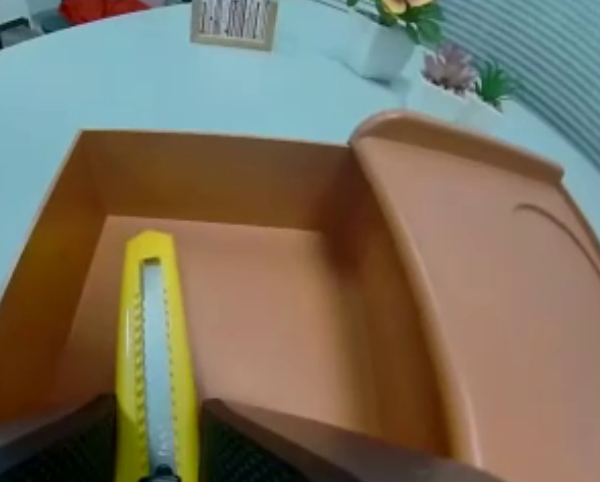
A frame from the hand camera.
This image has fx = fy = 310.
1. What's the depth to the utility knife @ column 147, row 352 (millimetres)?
95
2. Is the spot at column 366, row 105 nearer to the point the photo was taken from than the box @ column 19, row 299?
no
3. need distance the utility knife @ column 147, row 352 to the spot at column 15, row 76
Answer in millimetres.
334
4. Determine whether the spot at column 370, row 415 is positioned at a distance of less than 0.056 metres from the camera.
no
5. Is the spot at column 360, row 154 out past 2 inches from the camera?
yes
